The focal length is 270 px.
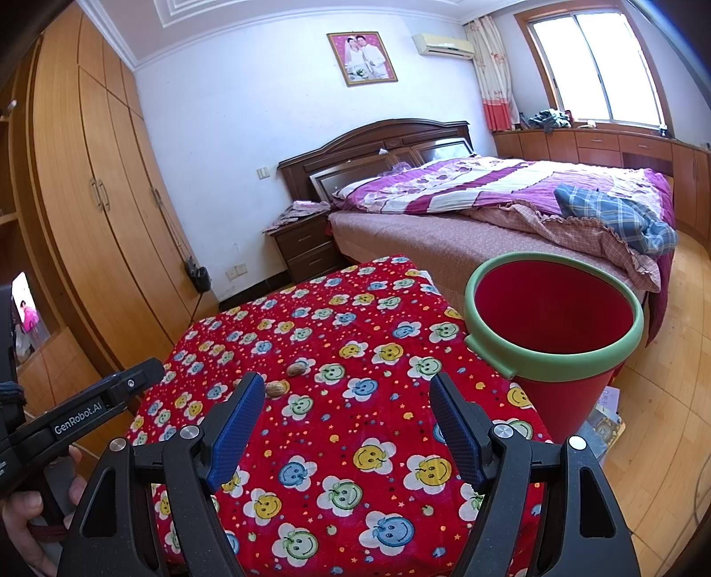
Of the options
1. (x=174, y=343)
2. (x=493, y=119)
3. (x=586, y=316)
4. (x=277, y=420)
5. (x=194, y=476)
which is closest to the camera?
(x=194, y=476)

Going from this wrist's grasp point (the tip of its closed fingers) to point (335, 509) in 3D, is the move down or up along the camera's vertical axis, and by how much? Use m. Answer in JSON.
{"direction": "down", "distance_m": 0.128}

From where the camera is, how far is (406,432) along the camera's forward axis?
0.721 ft

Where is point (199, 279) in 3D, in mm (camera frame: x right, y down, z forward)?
(-1007, -159, 1646)

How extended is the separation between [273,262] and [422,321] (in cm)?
204.8

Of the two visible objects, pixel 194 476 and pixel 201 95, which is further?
pixel 201 95

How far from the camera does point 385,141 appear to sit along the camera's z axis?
2181 millimetres

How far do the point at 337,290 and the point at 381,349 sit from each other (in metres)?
0.222

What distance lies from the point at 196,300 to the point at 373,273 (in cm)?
144.4

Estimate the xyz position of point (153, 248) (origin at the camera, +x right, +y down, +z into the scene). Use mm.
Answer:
(-1019, -286, 1141)

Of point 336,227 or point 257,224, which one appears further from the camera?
point 257,224

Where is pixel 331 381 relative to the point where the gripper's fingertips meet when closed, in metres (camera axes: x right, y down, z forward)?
(-0.023, 0.056, 0.186)

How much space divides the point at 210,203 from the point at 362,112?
5.062 ft

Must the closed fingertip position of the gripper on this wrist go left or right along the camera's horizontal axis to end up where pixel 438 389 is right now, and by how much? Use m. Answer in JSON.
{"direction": "right", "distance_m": 0.034}

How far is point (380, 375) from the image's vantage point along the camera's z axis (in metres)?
0.296

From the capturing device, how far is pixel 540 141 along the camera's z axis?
206.1 centimetres

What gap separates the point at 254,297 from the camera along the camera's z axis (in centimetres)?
224.2

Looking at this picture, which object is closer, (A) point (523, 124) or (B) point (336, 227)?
(B) point (336, 227)

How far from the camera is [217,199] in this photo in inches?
74.20

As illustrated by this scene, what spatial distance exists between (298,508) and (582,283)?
1.515ft

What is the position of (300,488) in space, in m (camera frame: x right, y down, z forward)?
(-0.043, 0.162, 0.199)

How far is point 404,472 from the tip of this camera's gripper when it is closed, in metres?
0.122

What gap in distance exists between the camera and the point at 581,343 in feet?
1.063

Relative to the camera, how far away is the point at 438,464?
18.3 cm

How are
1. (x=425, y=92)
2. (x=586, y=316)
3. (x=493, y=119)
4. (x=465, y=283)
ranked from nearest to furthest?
(x=586, y=316) < (x=465, y=283) < (x=425, y=92) < (x=493, y=119)

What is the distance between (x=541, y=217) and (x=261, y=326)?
0.794 meters

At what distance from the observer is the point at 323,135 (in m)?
2.010
